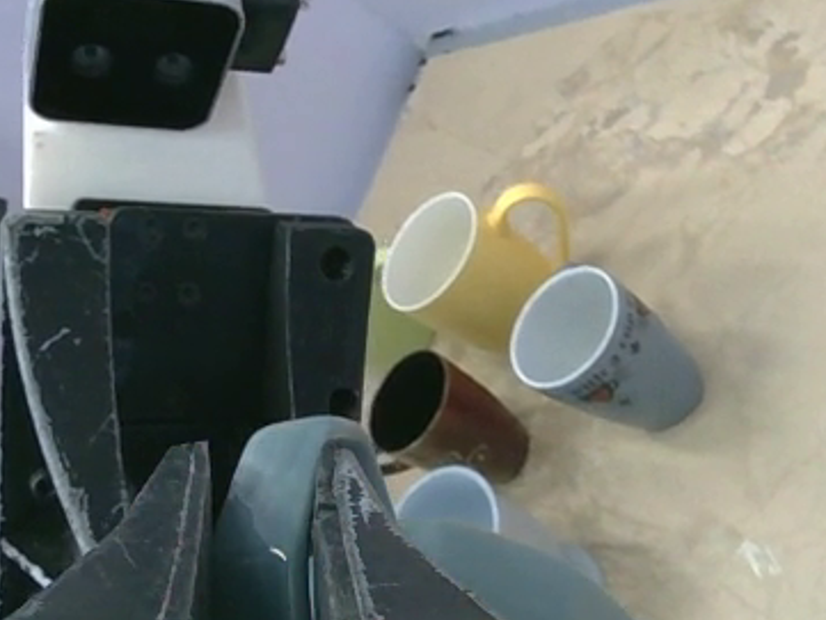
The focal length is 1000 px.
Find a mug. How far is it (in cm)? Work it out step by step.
Location: (463, 266)
Opposite edges: (427, 324), (526, 184)
Size in pixels = sqrt((526 - 427)**2 + (324 - 184)**2) = 171 px
Physical size ~ 10.0 cm
Distance = focal length * physical size / size in pixels = 1000 * 10.0 / 171 = 58.5 cm
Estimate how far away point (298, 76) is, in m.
0.950
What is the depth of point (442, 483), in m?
0.527
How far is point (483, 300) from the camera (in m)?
0.587
